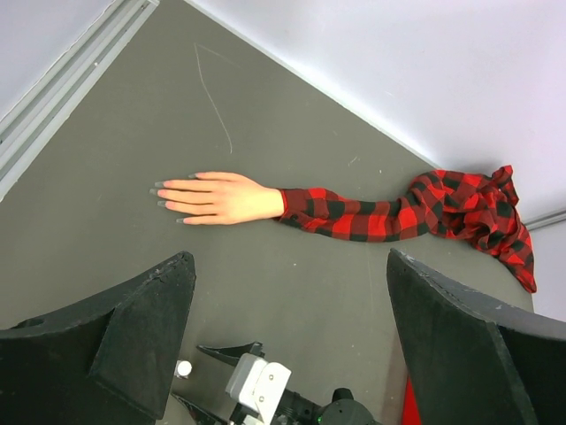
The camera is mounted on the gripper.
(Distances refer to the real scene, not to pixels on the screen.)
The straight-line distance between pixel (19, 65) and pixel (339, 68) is 57.4 cm.
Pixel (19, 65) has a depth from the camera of 45.6 cm.
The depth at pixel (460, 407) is 8.2 cm.
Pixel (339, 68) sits 76.1 cm from the camera.
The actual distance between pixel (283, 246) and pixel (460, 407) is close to 50.8 cm.
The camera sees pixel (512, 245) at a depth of 85.8 cm.
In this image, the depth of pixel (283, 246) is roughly 58.7 cm.
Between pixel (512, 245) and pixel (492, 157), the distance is 22.8 cm.
